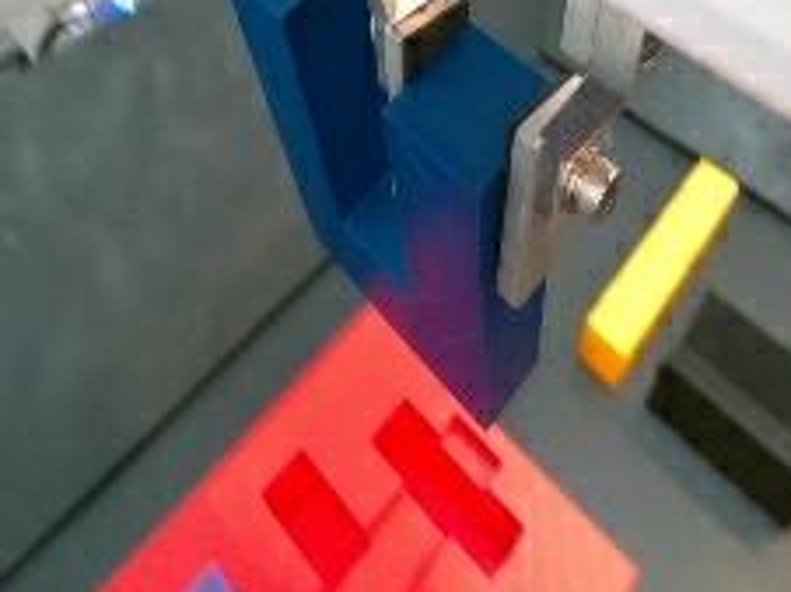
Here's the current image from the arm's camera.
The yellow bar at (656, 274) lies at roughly 45.6cm from the camera.
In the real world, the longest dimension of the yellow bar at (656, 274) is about 20.1cm.
